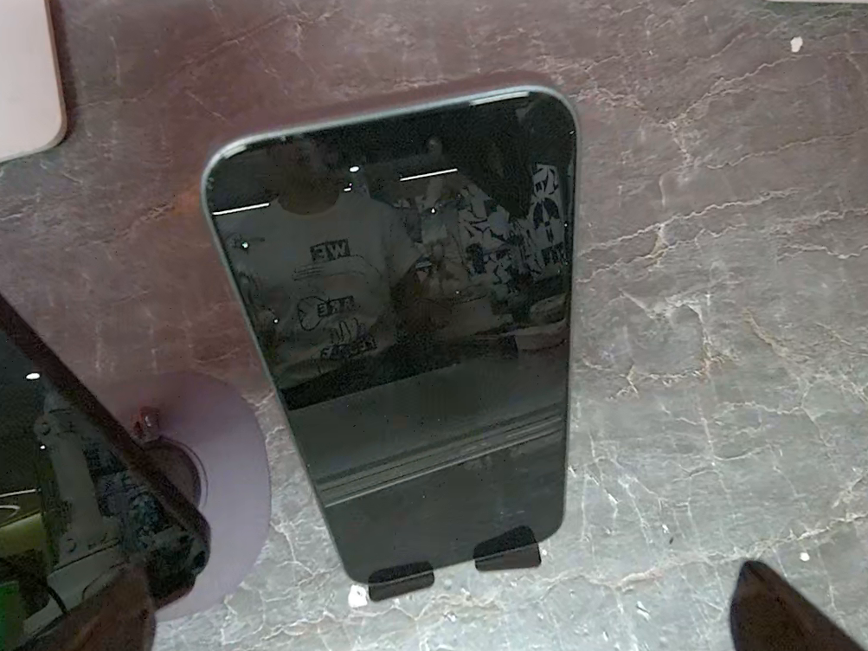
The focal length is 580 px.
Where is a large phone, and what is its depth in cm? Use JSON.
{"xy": [393, 223], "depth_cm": 11.2}
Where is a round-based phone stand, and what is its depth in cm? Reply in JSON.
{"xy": [202, 440], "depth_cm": 22.6}
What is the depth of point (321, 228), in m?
0.110
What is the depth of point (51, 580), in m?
0.143
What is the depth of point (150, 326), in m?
0.234
